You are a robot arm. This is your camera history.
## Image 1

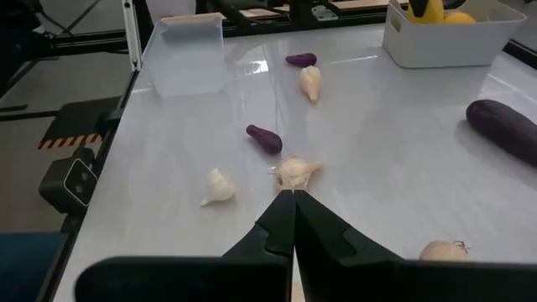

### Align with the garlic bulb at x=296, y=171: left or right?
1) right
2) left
1)

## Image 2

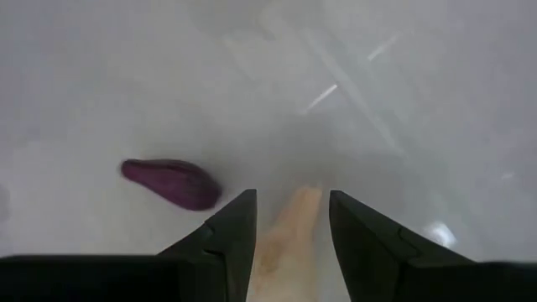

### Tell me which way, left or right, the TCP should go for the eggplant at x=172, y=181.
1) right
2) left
2)

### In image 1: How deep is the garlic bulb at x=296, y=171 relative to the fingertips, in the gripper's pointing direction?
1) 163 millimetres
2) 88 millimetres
1)

